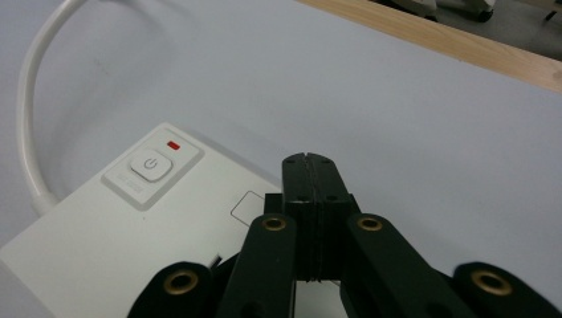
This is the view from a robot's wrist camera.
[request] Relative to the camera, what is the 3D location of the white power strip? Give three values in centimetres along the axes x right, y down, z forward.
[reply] (-4.9, 2.2, 11.7)
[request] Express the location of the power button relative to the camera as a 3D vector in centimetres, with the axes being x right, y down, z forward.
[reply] (-5.8, 0.2, 12.9)
